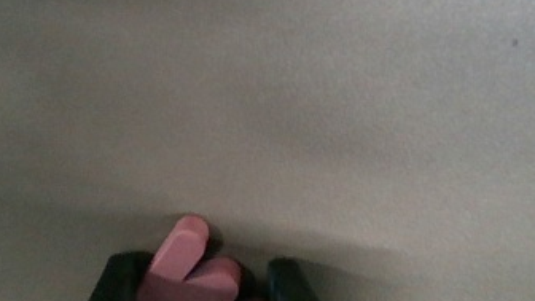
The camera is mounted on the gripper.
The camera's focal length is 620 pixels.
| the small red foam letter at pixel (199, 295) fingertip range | 2.0 cm. |
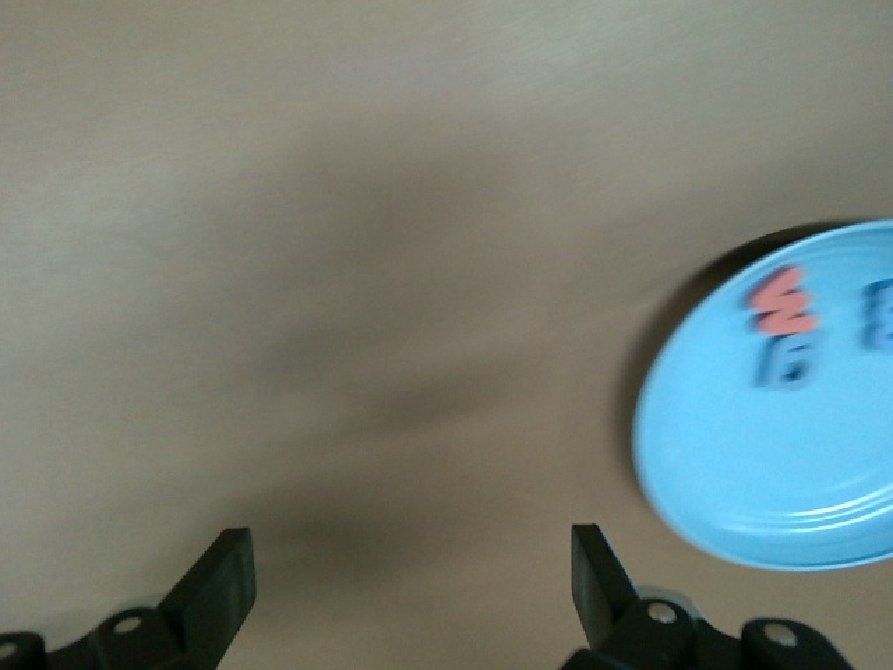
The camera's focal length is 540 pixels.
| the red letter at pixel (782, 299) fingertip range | 20.7 cm. |
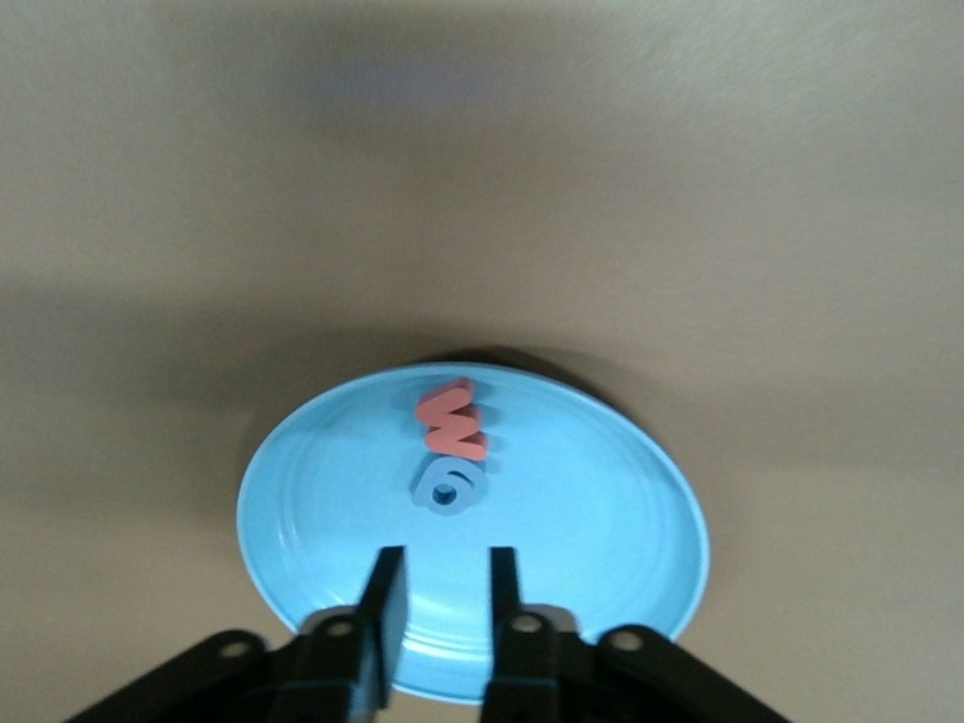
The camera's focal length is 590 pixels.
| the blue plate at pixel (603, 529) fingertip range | 11.2 cm. |
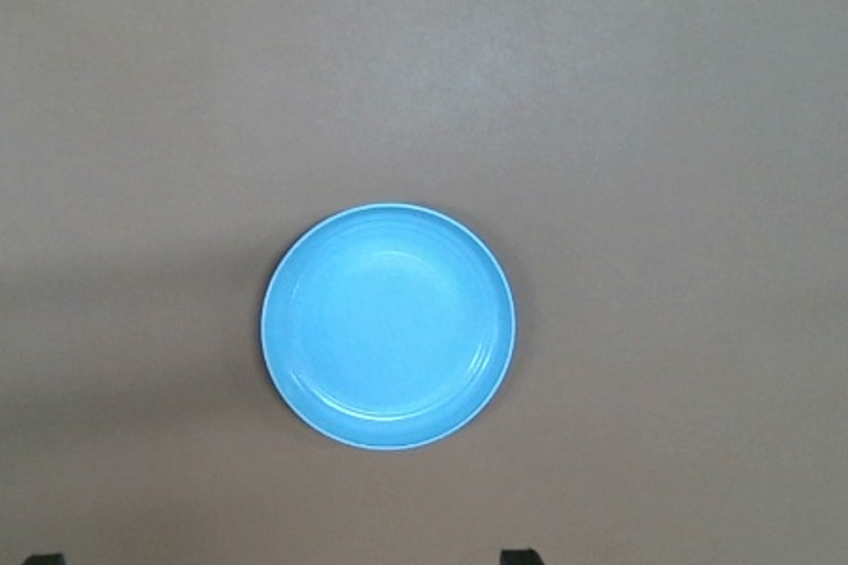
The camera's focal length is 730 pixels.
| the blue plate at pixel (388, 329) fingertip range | 43.0 cm. |
